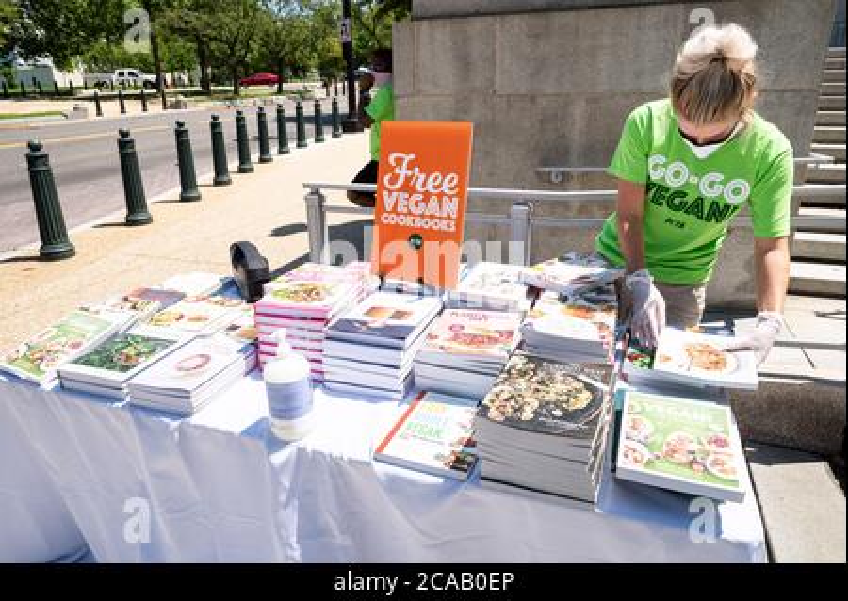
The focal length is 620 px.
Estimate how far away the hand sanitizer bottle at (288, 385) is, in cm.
179.4
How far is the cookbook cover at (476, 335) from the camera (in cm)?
207.6
